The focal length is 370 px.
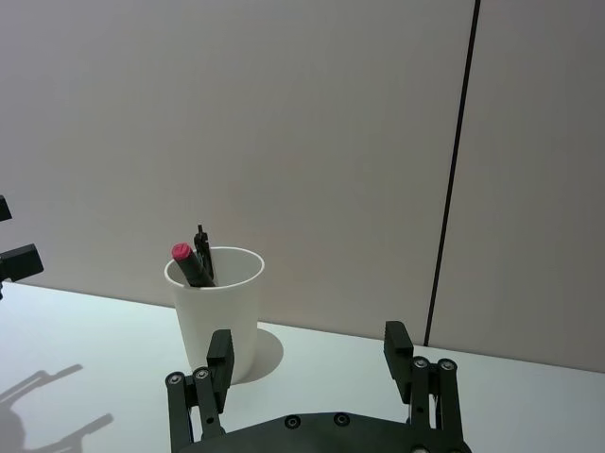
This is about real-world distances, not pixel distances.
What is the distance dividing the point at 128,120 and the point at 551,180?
424 millimetres

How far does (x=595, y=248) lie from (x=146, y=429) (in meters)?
0.422

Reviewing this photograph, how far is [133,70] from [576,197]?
1.441 feet

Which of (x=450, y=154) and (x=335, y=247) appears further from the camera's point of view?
(x=335, y=247)

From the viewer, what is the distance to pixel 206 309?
31.1 centimetres

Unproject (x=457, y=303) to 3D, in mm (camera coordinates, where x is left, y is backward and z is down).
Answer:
(-162, -383, 79)

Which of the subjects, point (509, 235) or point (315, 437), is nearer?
point (315, 437)

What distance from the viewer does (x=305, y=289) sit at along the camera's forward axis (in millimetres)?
425

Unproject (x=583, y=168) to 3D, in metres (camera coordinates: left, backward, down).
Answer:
(-0.238, -0.309, -0.049)

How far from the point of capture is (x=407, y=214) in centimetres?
36.4

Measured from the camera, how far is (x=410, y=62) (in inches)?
12.47

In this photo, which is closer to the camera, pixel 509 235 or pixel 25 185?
pixel 509 235

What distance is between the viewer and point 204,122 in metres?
0.386

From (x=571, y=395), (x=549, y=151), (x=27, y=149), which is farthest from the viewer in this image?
(x=27, y=149)

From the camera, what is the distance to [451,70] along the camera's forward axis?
310mm

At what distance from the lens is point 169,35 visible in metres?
0.362

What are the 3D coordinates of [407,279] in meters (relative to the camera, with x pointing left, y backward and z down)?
(-0.113, -0.388, 0.056)

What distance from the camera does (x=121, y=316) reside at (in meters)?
0.462

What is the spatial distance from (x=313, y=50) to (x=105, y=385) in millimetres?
371

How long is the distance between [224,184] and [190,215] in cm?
6.1

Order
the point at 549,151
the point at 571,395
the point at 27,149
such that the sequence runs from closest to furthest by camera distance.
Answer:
the point at 549,151
the point at 571,395
the point at 27,149

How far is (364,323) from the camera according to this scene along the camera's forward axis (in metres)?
0.421

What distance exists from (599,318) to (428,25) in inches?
12.34
